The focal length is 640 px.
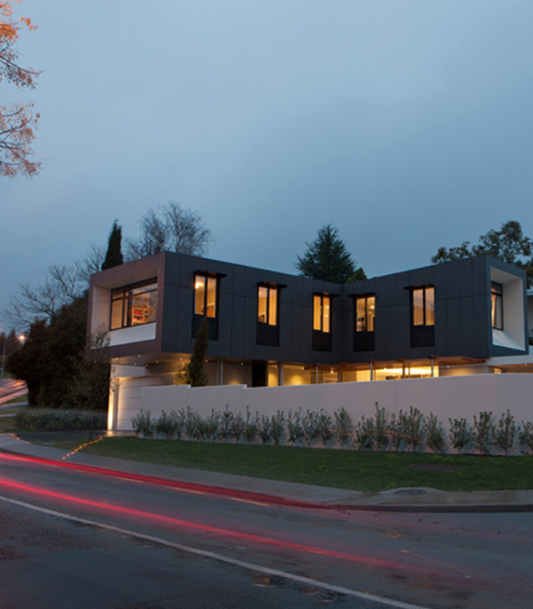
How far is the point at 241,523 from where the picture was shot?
383 inches

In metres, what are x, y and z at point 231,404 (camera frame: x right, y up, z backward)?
(-1.31, -3.69, -23.65)

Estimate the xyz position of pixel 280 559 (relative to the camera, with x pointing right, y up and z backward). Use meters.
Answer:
(0.15, -2.88, -7.23)

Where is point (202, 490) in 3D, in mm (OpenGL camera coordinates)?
(-1404, -4061, -13993)

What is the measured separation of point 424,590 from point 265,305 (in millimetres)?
26948

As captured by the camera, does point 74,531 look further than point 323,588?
Yes

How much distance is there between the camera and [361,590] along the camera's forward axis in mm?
5980

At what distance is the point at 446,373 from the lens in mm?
31796

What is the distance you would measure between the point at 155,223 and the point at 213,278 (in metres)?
30.3

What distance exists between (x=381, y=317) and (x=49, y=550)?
2756cm

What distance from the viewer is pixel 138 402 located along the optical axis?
34.3 meters

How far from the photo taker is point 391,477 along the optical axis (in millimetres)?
14441

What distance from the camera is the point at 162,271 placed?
29.6 metres

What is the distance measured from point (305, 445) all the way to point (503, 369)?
14208 mm

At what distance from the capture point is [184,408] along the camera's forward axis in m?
25.9

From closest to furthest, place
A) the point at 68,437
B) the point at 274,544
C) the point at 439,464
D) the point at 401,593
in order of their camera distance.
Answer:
the point at 401,593 < the point at 274,544 < the point at 439,464 < the point at 68,437

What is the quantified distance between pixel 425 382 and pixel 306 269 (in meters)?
47.6

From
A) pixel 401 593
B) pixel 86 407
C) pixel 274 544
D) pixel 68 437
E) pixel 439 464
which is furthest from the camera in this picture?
pixel 86 407

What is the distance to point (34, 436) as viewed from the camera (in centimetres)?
2895

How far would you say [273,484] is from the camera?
1427 centimetres

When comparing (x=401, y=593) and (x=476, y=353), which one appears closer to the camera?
(x=401, y=593)

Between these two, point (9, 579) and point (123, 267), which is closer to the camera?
point (9, 579)

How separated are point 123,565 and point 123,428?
1137 inches
